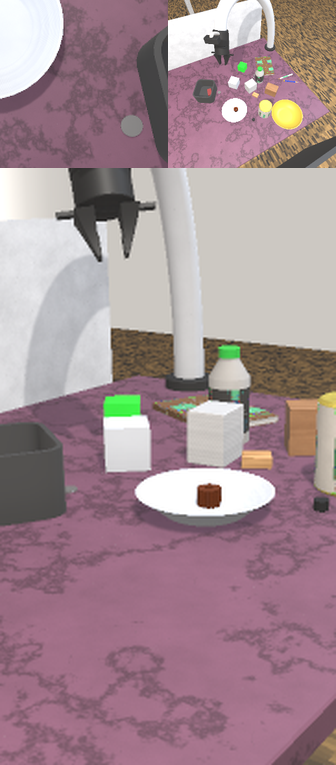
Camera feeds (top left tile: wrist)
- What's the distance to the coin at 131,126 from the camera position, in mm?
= 436
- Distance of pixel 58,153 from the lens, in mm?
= 431
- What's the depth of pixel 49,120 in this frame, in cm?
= 43.2
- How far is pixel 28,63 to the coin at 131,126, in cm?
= 12.1
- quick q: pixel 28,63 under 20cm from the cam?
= no
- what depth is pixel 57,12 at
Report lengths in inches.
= 16.5
